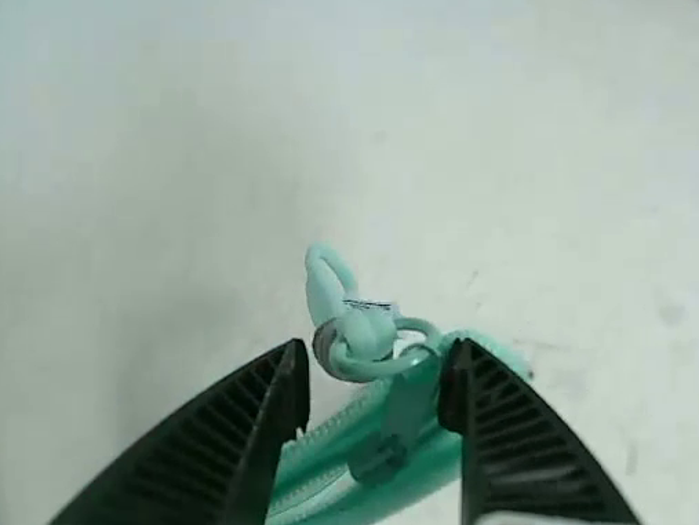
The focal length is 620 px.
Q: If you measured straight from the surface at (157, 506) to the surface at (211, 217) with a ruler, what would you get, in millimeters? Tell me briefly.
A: Going straight from the surface at (157, 506) to the surface at (211, 217) covers 266 millimeters.
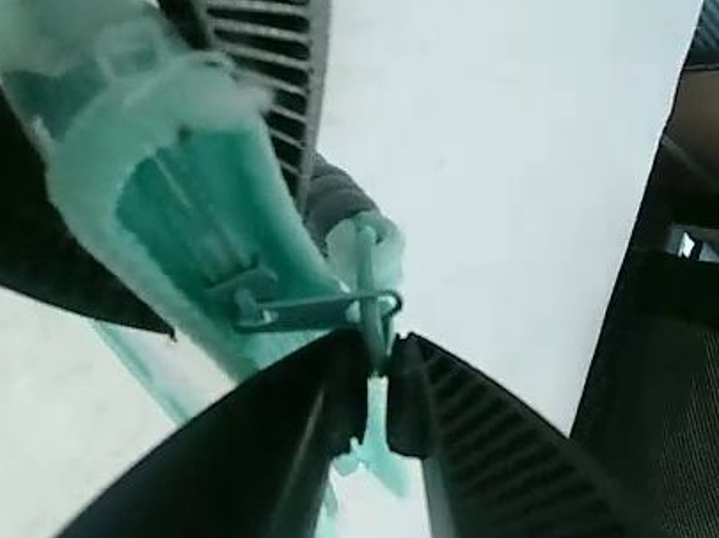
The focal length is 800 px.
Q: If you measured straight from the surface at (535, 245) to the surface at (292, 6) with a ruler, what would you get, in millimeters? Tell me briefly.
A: Going straight from the surface at (535, 245) to the surface at (292, 6) covers 378 millimeters.
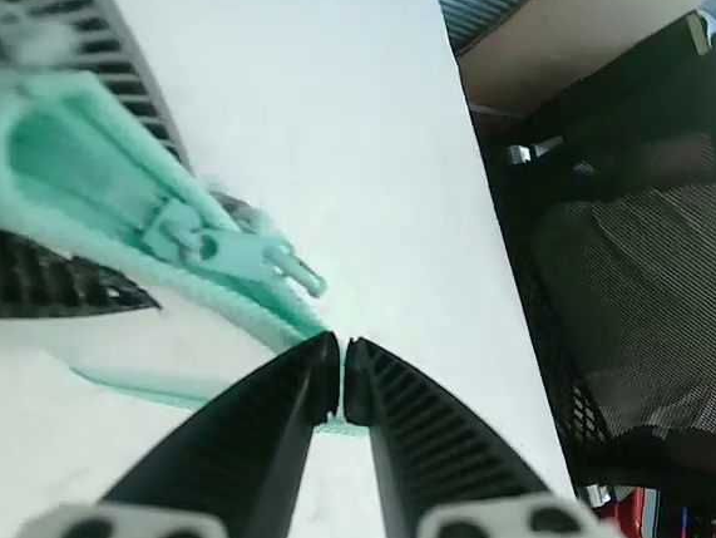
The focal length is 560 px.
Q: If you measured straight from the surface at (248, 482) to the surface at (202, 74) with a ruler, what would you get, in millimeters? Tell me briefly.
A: Going straight from the surface at (248, 482) to the surface at (202, 74) covers 309 millimeters.
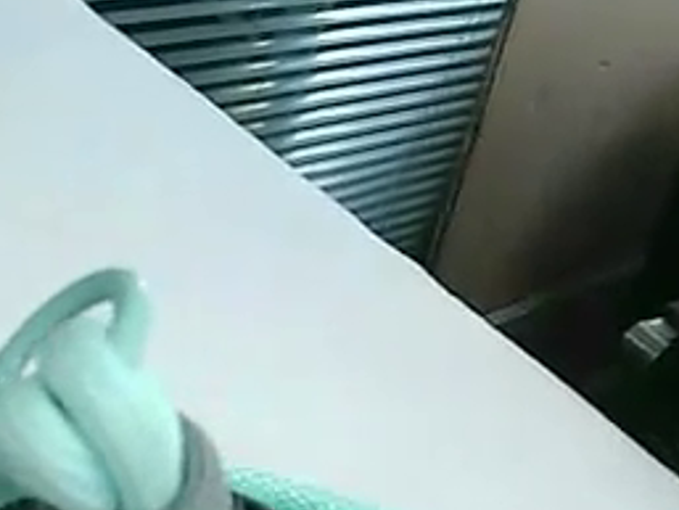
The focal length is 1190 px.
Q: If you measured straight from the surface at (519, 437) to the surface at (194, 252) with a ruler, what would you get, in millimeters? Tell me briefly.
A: Going straight from the surface at (519, 437) to the surface at (194, 252) covers 170 millimeters.
